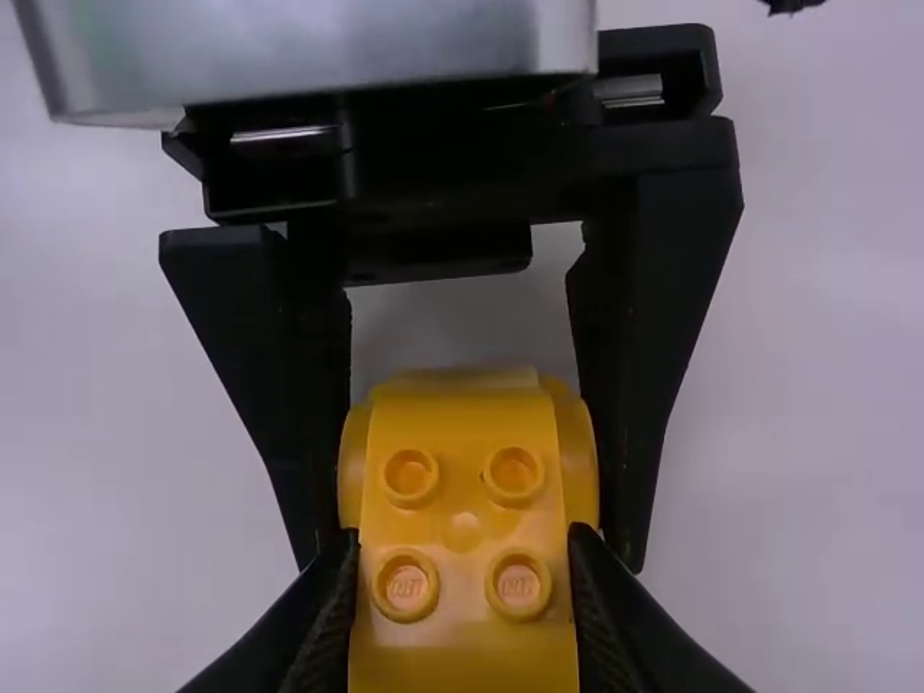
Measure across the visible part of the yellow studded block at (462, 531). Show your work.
Real size ≈ 3.2 cm
Edges: (358, 531), (566, 531)
Size in pixels = 566 - 358 = 208 px
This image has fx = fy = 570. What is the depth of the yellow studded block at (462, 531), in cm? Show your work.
Distance = focal length * real size / size in pixels = 570 * 3.2 / 208 = 8.8 cm
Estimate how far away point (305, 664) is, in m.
0.063
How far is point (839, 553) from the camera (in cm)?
12.8
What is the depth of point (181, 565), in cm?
13.7
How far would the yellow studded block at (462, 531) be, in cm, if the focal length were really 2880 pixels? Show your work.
Distance = focal length * real size / size in pixels = 2880 * 3.2 / 208 = 44.3 cm
